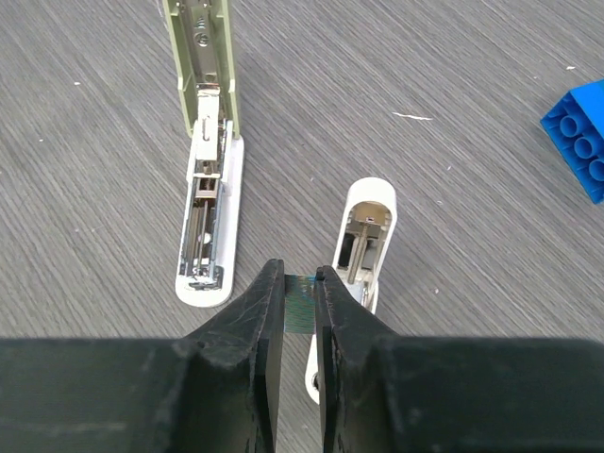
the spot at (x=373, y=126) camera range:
0.261 m
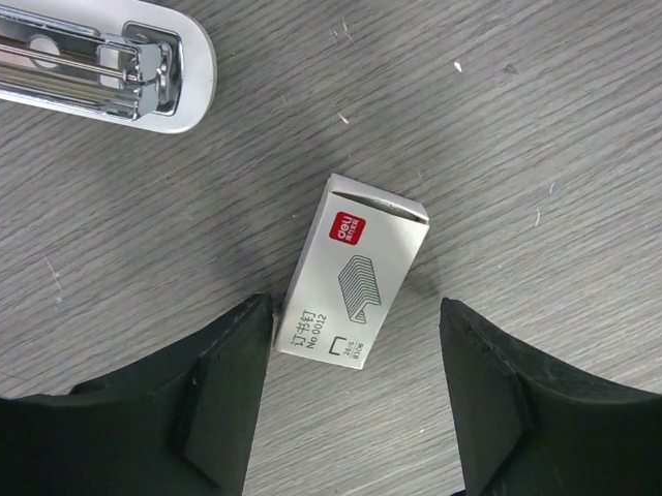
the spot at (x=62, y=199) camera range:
0.134 m
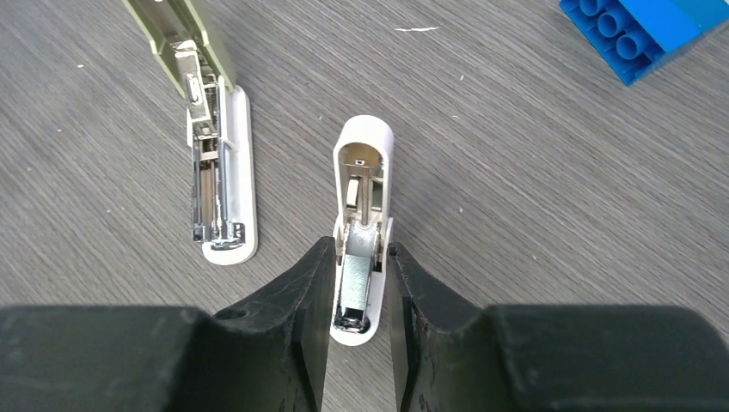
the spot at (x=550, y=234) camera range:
0.193 m
